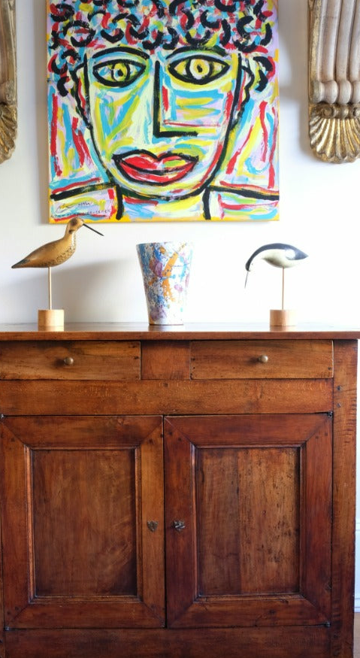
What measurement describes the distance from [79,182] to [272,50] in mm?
764

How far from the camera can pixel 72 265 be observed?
2.16 metres

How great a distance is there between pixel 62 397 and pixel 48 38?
1.21m

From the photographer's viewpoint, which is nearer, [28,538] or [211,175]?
[28,538]

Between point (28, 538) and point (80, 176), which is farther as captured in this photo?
point (80, 176)

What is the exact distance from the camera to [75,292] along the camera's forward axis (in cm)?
216

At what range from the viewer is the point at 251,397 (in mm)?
1655

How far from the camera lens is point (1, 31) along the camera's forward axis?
2044 millimetres

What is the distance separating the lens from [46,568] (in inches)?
64.9

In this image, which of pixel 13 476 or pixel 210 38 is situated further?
pixel 210 38

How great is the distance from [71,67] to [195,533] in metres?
1.50

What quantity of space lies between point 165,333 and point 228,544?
57 cm

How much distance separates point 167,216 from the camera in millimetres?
2137

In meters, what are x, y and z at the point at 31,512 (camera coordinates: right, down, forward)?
(-0.38, 0.47, 1.64)

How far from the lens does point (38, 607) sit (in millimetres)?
1637

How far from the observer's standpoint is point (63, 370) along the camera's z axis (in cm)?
163

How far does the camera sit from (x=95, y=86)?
2.11 metres

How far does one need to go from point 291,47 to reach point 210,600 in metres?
1.73

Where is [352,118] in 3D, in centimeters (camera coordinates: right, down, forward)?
(57, -69, 215)

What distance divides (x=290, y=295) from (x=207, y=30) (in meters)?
0.90

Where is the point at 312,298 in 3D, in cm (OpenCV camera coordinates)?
(45, -10, 220)
